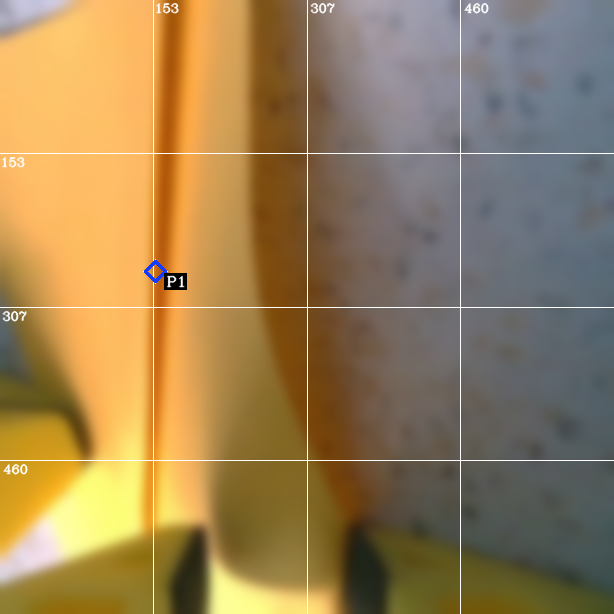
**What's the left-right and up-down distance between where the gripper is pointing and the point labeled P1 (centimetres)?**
Left: 1.9 centimeters, up: 3.6 centimeters.

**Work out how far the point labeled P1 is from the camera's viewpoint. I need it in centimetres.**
Around 9.9 centimeters.

